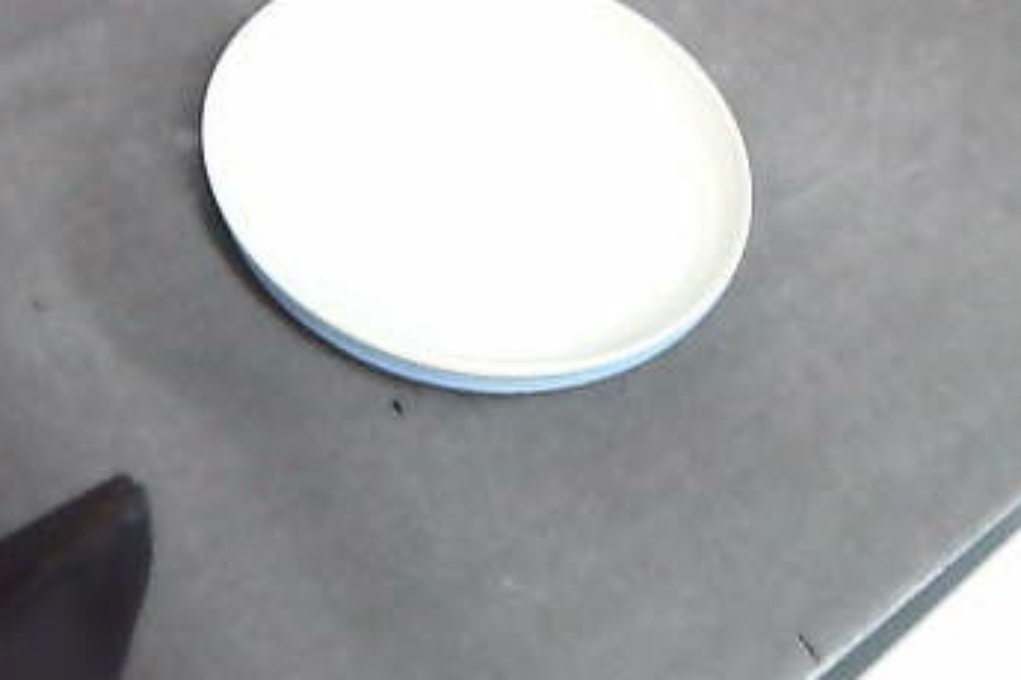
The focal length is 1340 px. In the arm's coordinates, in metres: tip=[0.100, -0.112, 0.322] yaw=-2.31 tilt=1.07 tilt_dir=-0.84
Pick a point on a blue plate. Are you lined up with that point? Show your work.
Blue plate: at (380, 350)
Where the gripper would land if it went straight down: below the picture
Offset right in the picture ≈ -0.042 m
Offset up in the picture ≈ 0.196 m
Picture right, in the arm's axes = (cos(yaw), sin(yaw)) = (cos(-2.31), sin(-2.31)) = (-0.674, -0.739)
Picture up, in the arm's axes = (-sin(yaw), cos(yaw)) = (0.739, -0.674)
Move = offset right · picture right + offset up · picture up = -0.042 · (-0.674, -0.739) + 0.196 · (0.739, -0.674) = (0.173, -0.101) m
New position = tip + move = (0.100, -0.112) + (0.173, -0.101) = (0.273, -0.213) m
Length of the move = √(0.173² + (-0.101)²) = 0.200 m
Lined up (within 0.02 m)? 0.200 ≥ 0.02, so no
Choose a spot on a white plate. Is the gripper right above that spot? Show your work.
White plate: at (477, 164)
Where the gripper would land if it went straight down: below the picture
Offset right in the picture ≈ -0.016 m
Offset up in the picture ≈ 0.285 m
Picture right, in the arm's axes = (cos(yaw), sin(yaw)) = (cos(-2.31), sin(-2.31)) = (-0.674, -0.739)
Picture up, in the arm's axes = (-sin(yaw), cos(yaw)) = (0.739, -0.674)
Move = offset right · picture right + offset up · picture up = -0.016 · (-0.674, -0.739) + 0.285 · (0.739, -0.674) = (0.221, -0.180) m
New position = tip + move = (0.100, -0.112) + (0.221, -0.180) = (0.321, -0.292) m
Length of the move = √(0.221² + (-0.180)²) = 0.285 m
Lined up (within 0.02 m)? 0.285 ≥ 0.02, so no
